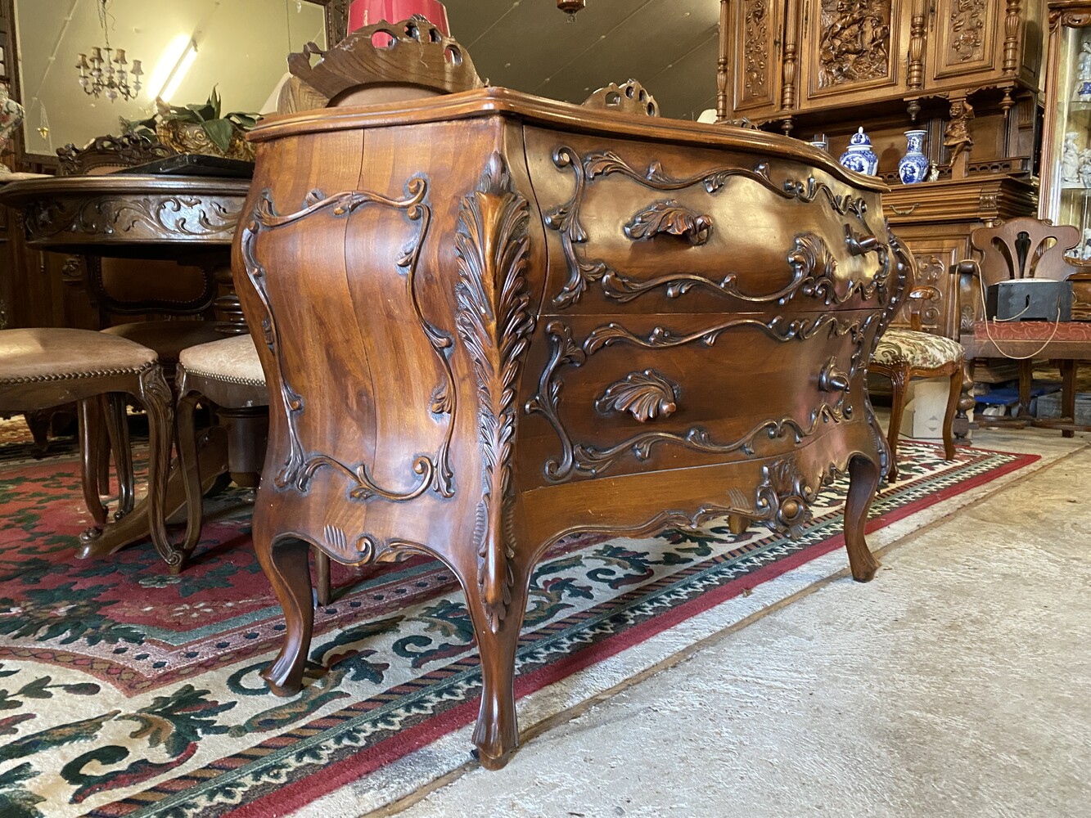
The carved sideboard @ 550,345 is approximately 1.04m in width.
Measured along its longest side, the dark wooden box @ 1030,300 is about 0.36m.
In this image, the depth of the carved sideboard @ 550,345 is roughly 1.61m.
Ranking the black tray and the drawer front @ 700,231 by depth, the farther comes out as the black tray.
